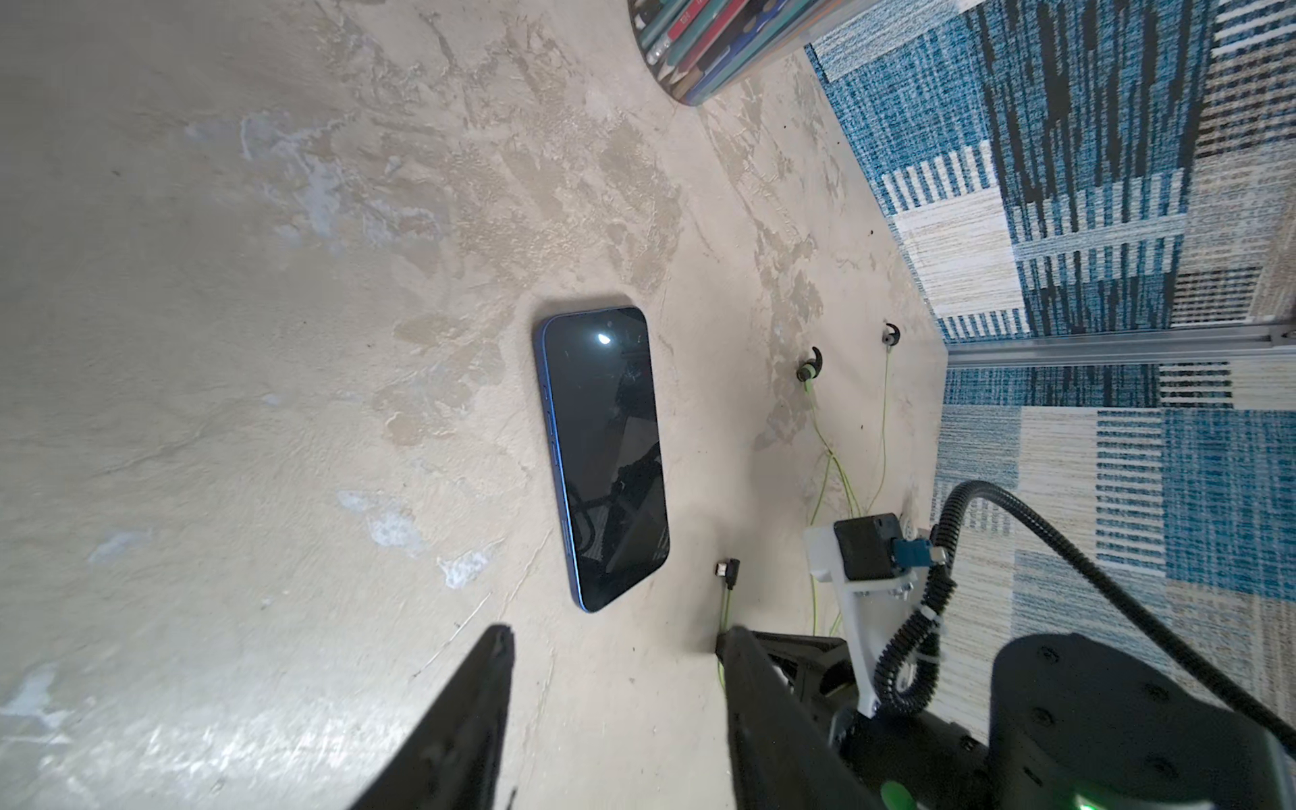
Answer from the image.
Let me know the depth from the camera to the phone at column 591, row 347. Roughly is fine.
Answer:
23 centimetres.
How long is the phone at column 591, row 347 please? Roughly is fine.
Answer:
14 centimetres.
